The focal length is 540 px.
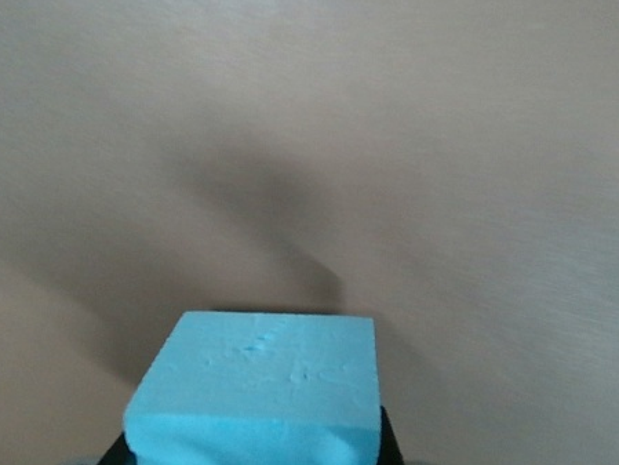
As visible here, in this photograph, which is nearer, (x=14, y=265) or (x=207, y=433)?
(x=207, y=433)

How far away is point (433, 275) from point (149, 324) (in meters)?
0.104

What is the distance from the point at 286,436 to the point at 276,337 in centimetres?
4.0

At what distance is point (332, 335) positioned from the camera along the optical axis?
15.9 cm

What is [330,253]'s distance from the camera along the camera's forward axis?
0.604 ft

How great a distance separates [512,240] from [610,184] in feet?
0.114

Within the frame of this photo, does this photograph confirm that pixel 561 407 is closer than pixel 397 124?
No

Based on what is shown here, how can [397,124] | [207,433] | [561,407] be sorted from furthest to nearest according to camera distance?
[561,407] > [397,124] > [207,433]

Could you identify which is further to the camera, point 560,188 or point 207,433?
point 560,188

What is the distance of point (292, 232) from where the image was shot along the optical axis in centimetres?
18.3

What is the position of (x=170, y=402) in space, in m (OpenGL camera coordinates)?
(-0.033, -0.040, -0.125)

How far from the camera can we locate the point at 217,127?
17.4cm

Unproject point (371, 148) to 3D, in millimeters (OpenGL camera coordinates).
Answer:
(20, 27, -174)

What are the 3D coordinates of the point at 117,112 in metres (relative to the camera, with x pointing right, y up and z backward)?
(-0.063, 0.039, -0.174)

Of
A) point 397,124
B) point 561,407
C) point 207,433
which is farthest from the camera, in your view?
point 561,407

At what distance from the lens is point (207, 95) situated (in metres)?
0.172

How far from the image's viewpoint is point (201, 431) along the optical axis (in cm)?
12.1

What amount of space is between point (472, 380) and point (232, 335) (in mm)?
93

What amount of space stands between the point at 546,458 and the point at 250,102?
171 millimetres

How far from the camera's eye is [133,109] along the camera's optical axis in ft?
0.570

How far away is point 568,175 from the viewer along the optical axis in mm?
173

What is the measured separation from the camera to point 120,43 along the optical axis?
6.63 inches

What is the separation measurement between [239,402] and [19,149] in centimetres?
11.9
